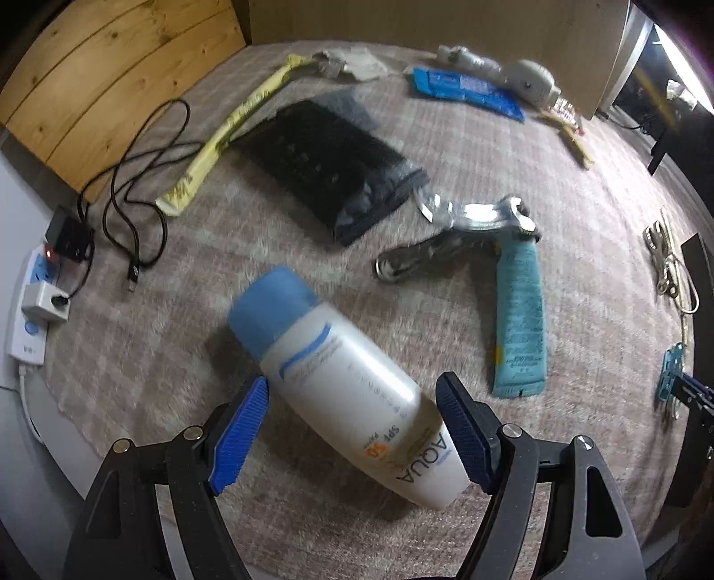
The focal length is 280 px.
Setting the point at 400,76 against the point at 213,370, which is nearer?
the point at 213,370

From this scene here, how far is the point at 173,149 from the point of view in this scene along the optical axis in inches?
7.63

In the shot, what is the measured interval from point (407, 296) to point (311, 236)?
6.6cm

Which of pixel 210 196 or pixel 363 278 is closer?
pixel 363 278

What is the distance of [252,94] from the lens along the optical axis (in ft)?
0.648

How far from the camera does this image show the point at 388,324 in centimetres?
14.0

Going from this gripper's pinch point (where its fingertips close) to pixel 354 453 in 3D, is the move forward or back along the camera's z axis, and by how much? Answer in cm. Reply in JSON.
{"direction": "back", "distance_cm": 2.9}

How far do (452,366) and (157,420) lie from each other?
17.5 centimetres

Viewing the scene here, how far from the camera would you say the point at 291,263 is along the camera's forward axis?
5.98 inches

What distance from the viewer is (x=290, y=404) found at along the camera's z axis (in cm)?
11.1

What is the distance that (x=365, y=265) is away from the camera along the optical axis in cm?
15.0

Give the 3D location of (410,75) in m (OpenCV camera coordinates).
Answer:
(0.064, -0.249, 0.218)

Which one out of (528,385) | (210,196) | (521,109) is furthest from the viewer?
(521,109)

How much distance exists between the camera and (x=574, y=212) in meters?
0.162

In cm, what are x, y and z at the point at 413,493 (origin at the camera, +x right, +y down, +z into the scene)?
(2.7, 8.4, 9.7)

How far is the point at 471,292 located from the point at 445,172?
0.090 metres

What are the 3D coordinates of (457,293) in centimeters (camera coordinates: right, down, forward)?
(5.8, -0.5, 14.4)

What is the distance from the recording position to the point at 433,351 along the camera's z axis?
5.32 inches

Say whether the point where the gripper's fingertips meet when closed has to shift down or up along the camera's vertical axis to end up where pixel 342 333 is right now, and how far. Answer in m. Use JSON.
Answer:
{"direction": "up", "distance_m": 0.022}

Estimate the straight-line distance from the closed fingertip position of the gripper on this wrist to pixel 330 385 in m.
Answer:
0.028

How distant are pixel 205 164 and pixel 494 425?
0.787ft

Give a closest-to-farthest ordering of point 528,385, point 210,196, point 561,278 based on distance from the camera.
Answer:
1. point 528,385
2. point 561,278
3. point 210,196

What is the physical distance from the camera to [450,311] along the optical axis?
0.464ft

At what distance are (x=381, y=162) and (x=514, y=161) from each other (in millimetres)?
120

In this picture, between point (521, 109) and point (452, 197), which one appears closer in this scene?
point (452, 197)

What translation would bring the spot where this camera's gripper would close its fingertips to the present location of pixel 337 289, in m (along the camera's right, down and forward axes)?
(-0.008, -0.042, 0.016)

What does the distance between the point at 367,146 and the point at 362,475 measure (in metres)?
0.198
